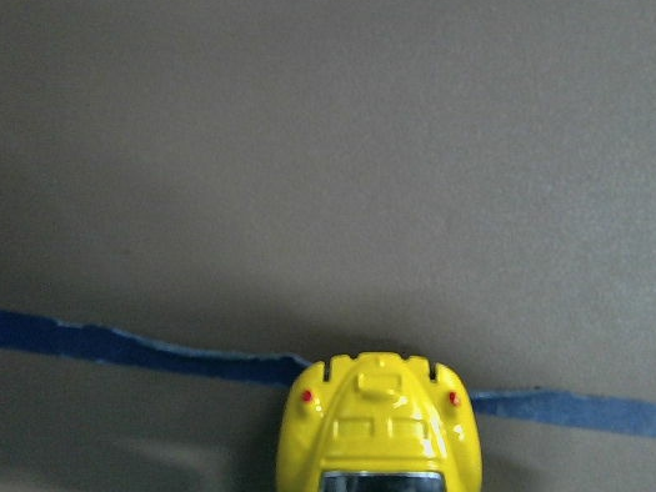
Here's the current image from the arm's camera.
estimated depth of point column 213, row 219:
140 mm
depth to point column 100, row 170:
140 mm
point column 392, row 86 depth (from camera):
137 mm
